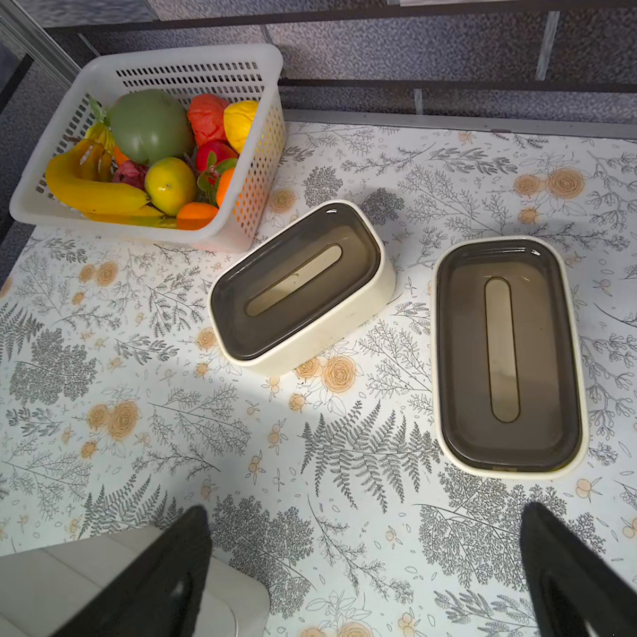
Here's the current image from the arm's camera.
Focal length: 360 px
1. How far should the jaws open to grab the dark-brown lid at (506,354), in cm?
10.9 centimetres.
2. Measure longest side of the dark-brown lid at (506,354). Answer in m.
0.187 metres.
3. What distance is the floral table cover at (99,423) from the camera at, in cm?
46.5 centimetres.
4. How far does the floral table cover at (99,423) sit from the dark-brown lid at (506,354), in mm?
503 millimetres.
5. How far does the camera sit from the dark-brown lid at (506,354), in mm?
304 millimetres.
